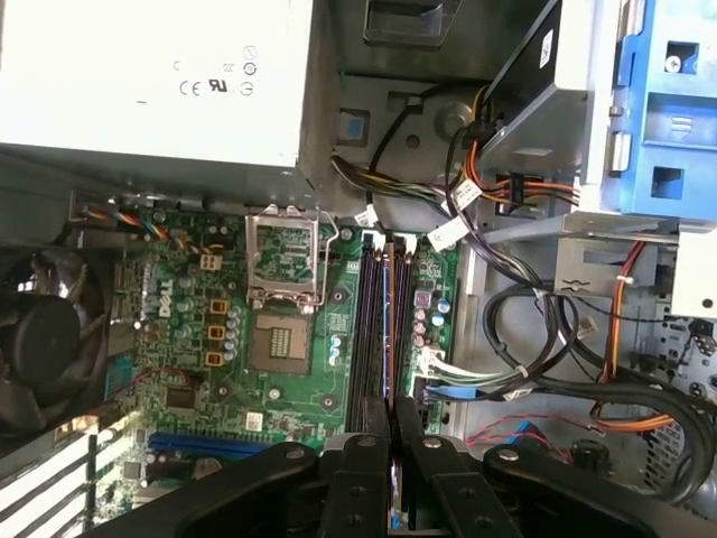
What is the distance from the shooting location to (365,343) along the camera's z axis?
1.001ft

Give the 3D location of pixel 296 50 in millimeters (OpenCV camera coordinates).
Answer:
(-23, -83, 164)

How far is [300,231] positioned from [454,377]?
0.141m

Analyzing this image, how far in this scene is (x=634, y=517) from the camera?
0.264 feet

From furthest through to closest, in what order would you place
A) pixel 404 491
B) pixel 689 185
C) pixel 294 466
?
1. pixel 689 185
2. pixel 404 491
3. pixel 294 466

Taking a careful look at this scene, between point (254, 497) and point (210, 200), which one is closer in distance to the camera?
point (254, 497)

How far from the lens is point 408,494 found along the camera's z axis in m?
0.116

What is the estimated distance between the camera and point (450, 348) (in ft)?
1.047

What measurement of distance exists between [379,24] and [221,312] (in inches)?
8.24

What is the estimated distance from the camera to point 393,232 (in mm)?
308

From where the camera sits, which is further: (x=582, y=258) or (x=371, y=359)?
(x=371, y=359)

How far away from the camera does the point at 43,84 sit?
0.543 ft

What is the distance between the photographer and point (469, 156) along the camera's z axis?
0.267 m

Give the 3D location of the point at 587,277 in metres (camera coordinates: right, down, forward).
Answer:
(0.137, 0.002, 0.264)

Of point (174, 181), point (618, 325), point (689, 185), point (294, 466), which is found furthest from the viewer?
point (618, 325)

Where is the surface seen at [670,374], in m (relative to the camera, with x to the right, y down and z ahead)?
(0.214, 0.069, 0.300)

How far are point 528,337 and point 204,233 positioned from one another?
0.799ft

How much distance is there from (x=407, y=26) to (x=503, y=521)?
0.164 meters

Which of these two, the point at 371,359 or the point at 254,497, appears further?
the point at 371,359

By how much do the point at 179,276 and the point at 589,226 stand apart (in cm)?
25.7

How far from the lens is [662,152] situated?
0.498 feet

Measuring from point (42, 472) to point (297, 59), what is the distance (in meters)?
0.280

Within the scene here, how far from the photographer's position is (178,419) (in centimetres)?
31.5
